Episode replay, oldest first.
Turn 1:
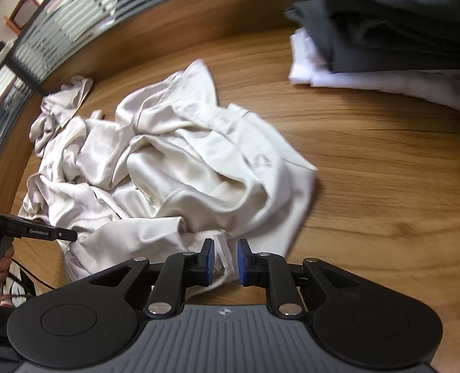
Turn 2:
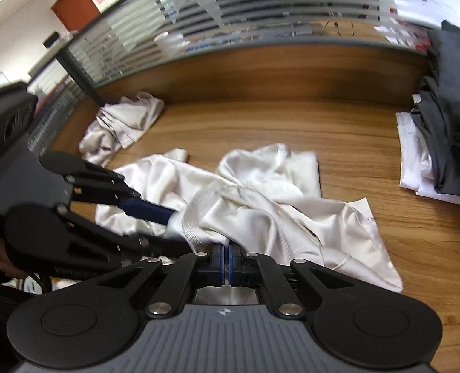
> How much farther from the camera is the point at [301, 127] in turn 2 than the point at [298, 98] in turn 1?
14.5 centimetres
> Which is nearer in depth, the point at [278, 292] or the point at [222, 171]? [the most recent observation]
the point at [278, 292]
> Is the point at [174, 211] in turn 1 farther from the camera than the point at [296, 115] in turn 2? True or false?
false
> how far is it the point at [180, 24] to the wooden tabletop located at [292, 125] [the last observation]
33.3 centimetres
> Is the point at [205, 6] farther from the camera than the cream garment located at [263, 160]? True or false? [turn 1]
true
